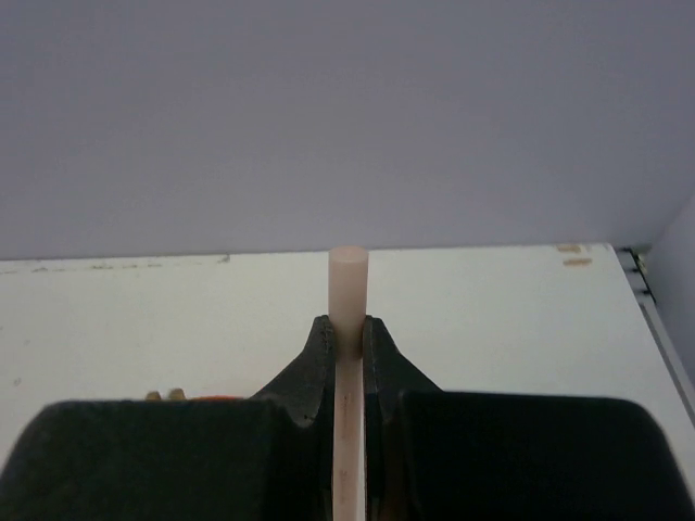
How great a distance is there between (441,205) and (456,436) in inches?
16.50

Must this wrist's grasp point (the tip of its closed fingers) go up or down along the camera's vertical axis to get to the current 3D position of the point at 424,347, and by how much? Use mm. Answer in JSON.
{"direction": "down", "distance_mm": 59}

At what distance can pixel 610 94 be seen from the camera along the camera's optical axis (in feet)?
1.109

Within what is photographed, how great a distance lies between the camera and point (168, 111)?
362 mm

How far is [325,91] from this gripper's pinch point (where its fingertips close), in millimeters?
255

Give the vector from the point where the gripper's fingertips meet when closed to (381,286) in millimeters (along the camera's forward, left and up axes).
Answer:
(314, -33, -1)

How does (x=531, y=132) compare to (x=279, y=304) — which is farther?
(x=279, y=304)

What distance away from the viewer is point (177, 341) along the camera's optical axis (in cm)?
43.9

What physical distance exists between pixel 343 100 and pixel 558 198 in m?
0.236

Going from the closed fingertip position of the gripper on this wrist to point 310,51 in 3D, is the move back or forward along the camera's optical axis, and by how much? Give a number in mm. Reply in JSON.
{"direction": "forward", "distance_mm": 171}

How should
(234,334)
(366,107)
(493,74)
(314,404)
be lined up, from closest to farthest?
1. (314,404)
2. (493,74)
3. (366,107)
4. (234,334)

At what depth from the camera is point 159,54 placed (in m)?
0.324

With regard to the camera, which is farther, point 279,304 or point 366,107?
point 279,304

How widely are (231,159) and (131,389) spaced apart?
0.242 meters

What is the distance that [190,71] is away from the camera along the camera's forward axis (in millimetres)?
334

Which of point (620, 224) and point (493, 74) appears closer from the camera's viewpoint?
point (493, 74)

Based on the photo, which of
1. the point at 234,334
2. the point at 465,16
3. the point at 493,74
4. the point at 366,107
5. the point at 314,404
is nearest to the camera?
the point at 314,404

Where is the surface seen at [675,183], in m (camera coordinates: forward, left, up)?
(0.405, -0.310, 0.076)

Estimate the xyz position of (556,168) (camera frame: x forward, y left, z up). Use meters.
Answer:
(0.397, -0.190, 0.088)

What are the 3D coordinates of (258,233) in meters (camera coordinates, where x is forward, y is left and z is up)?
(0.478, 0.105, 0.033)

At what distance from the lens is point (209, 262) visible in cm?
50.1

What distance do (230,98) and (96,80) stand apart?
0.355ft

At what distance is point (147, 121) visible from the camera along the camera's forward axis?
370mm

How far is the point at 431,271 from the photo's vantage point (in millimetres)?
469

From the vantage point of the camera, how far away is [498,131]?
36.8cm

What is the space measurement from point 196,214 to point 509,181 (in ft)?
1.065

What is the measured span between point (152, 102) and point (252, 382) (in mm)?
264
